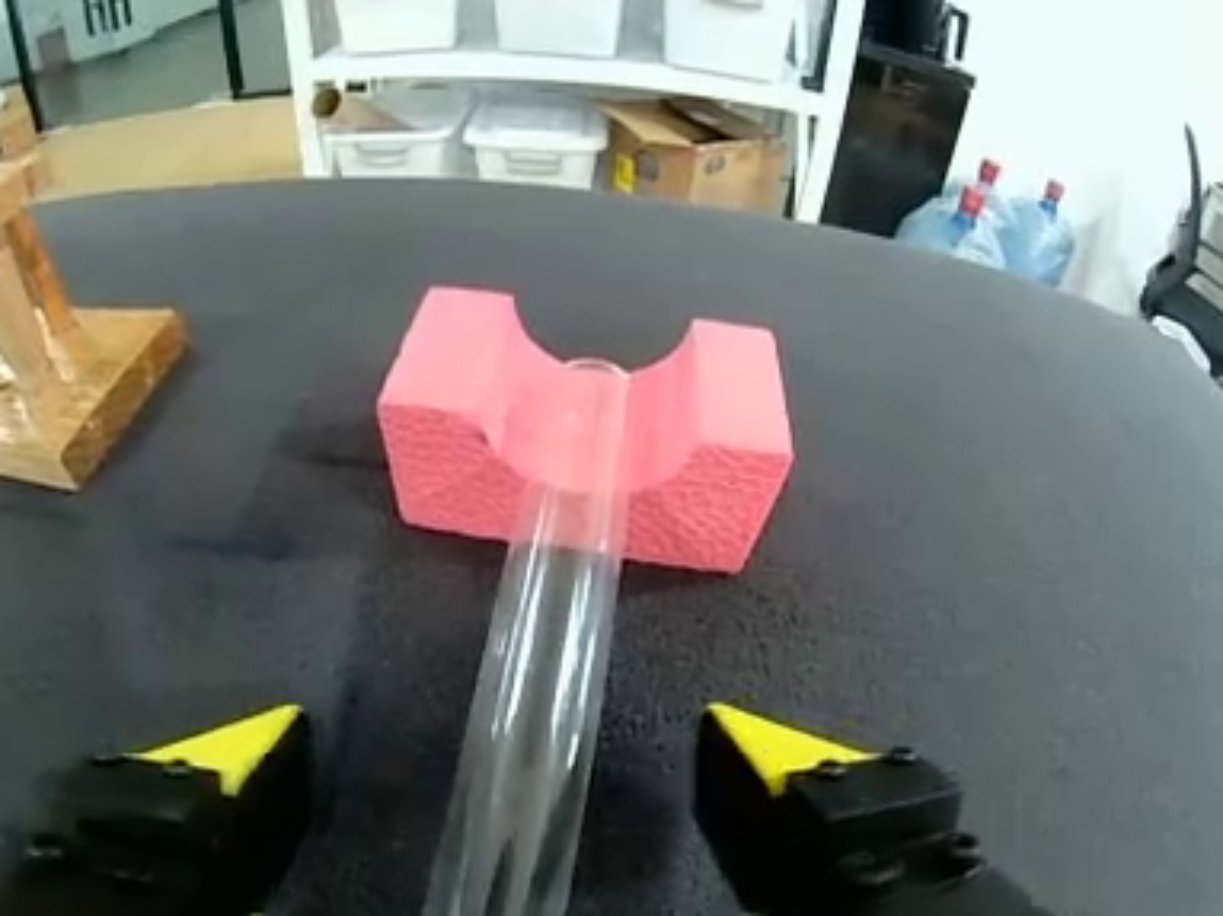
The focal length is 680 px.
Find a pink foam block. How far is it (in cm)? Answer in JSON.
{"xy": [461, 451], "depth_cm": 13.4}
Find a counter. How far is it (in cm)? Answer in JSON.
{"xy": [988, 566], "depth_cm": 15.2}
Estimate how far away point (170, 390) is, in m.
0.19
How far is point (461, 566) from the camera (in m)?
0.15
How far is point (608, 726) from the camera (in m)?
0.12
